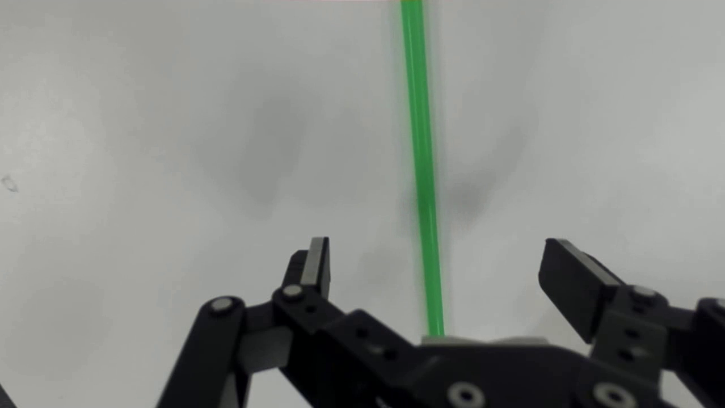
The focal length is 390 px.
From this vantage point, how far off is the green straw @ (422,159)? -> about 173 mm
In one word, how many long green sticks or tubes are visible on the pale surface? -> One
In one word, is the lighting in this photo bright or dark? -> Bright
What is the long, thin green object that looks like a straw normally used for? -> Sipping drinks
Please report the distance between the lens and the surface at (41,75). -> about 168 mm
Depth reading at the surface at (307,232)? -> about 190 mm
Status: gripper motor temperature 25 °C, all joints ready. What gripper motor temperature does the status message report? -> 25 °C
